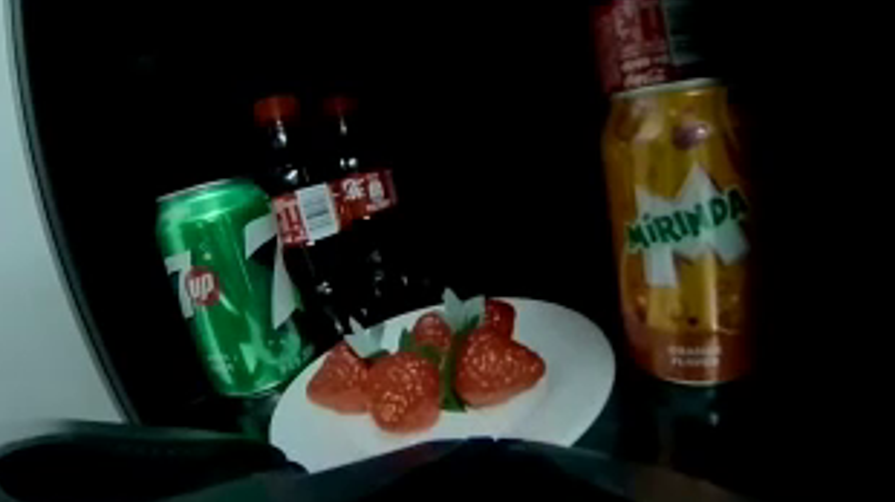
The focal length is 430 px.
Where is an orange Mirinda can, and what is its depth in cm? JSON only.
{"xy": [674, 137], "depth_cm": 13.4}
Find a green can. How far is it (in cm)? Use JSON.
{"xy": [217, 235], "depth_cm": 18.6}
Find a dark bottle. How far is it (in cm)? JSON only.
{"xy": [307, 220], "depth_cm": 24.5}
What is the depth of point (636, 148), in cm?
14.2
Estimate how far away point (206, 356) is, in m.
0.19
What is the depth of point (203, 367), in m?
0.20
